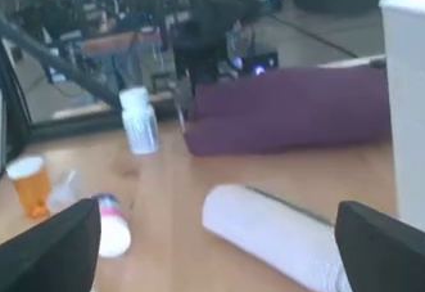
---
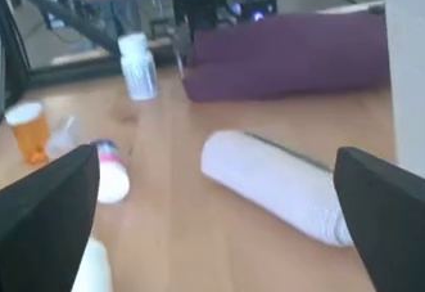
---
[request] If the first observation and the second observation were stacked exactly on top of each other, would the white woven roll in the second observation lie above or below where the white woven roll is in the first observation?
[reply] above
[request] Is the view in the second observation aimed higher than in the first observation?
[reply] no
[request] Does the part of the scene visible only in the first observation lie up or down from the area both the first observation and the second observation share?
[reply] up
